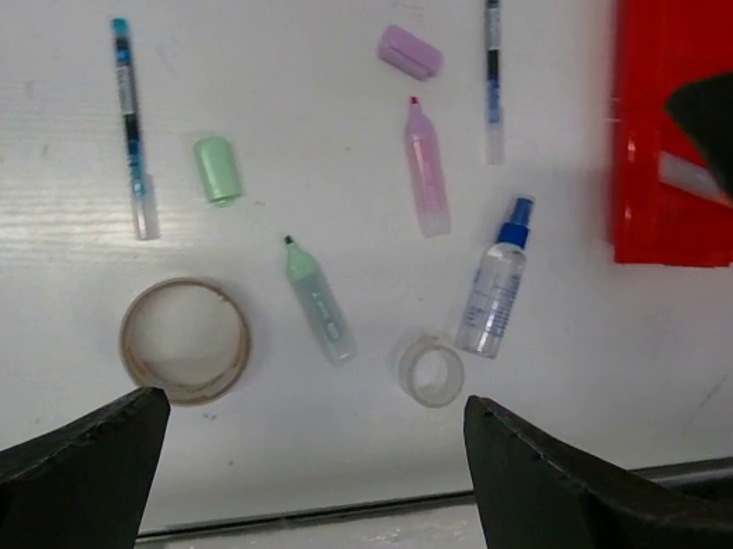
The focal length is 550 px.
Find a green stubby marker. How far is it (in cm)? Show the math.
Location: (318, 301)
Edge pixels: (286, 236), (346, 360)
Size in pixels = sqrt((346 - 286)^2 + (360 - 236)^2) = 138 px
Actual size ≈ 10.5 cm
Distance from the camera = focal length * actual size / size in pixels = 550 * 10.5 / 138 = 41.8 cm
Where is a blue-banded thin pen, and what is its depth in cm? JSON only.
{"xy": [490, 77], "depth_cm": 42.5}
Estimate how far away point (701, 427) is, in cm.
53.6
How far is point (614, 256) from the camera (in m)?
0.480
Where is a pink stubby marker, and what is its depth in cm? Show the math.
Location: (424, 169)
Edge pixels: (414, 97), (436, 235)
Size in pixels = sqrt((436 - 414)^2 + (235 - 97)^2) = 140 px
Actual size ≈ 10.5 cm
Distance from the camera = focal length * actual size / size in pixels = 550 * 10.5 / 140 = 41.2 cm
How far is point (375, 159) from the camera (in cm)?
41.5
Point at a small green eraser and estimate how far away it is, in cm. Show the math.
Location: (215, 169)
Edge pixels: (209, 135), (226, 203)
Size in pixels = sqrt((226 - 209)^2 + (203 - 135)^2) = 70 px
Actual size ≈ 4.6 cm
Distance from the camera = focal length * actual size / size in pixels = 550 * 4.6 / 70 = 36.1 cm
